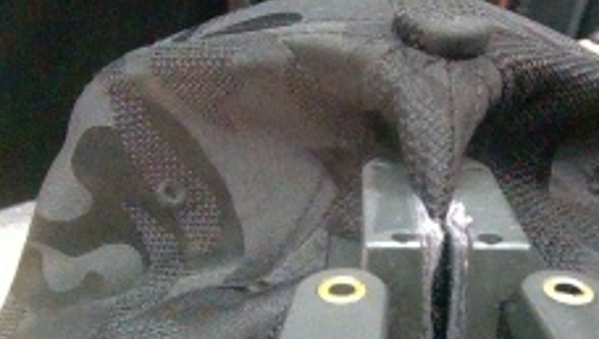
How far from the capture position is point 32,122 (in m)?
1.462

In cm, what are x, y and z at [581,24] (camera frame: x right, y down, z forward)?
(77.2, -39.6, 148.4)

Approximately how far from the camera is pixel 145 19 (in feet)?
5.136

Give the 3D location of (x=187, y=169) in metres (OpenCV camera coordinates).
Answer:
(-0.023, 0.000, 0.125)

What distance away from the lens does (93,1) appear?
1.439 m

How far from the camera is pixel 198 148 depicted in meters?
0.124

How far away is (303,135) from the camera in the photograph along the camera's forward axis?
4.83 inches

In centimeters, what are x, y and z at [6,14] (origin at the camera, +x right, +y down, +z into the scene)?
(-62.6, -33.5, 131.1)

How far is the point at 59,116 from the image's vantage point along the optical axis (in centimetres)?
150.7

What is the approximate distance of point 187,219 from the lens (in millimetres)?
126

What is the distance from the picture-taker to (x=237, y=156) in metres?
0.124

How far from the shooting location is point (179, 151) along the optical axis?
124mm
